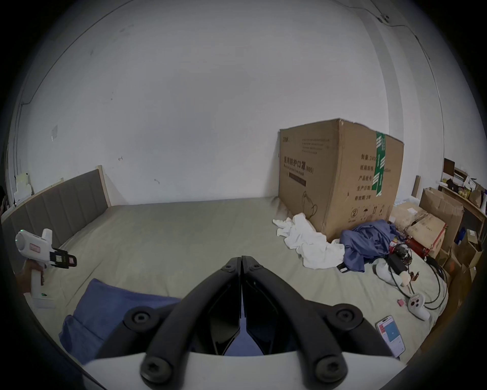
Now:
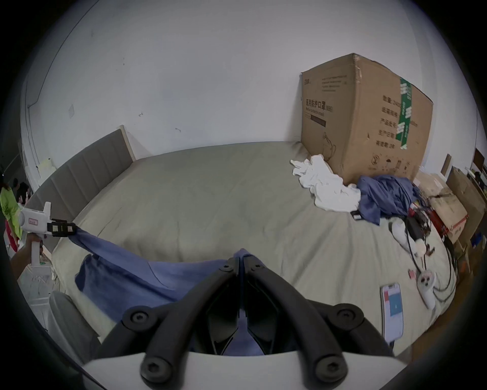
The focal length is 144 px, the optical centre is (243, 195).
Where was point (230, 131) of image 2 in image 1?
[208, 186]
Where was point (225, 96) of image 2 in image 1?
[206, 153]
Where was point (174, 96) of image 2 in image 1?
[158, 147]
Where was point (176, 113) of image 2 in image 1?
[158, 164]
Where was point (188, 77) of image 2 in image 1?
[173, 130]
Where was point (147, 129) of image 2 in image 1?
[129, 175]
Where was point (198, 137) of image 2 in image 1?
[178, 190]
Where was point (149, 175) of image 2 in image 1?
[131, 224]
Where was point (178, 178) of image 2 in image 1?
[163, 232]
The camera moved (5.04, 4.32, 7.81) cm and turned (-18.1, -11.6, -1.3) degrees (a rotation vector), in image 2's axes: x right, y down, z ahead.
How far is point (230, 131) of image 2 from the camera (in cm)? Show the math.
Same point in image 1: (208, 186)
Lens distortion: small
With the camera's turn undone = (208, 186) rotated by (18.1, 11.6, 1.3) degrees = (237, 138)
Shift in x = 237 - 230 = 7 px, too small to triangulate
Depth by eye ≈ 96.7 cm
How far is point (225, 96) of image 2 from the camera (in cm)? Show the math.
Same point in image 1: (206, 153)
Lens distortion: too large to triangulate
Depth by eye ≈ 81.5 cm
